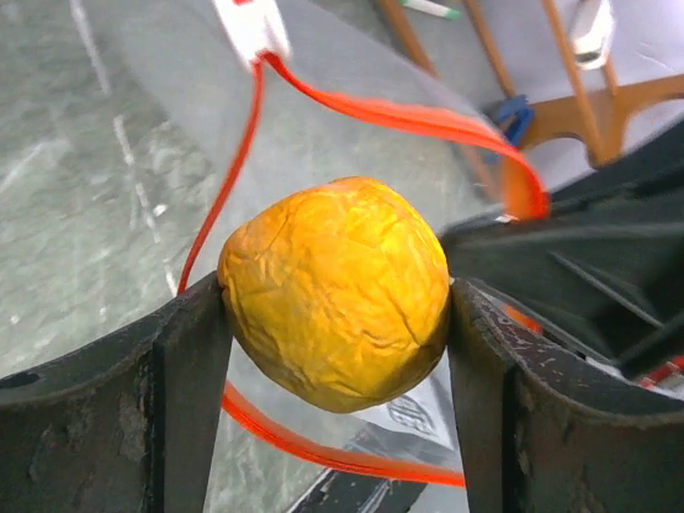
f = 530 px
- What's farther from the viewpoint: the bag or the food?
- the bag
- need width of the food
- about 52 mm
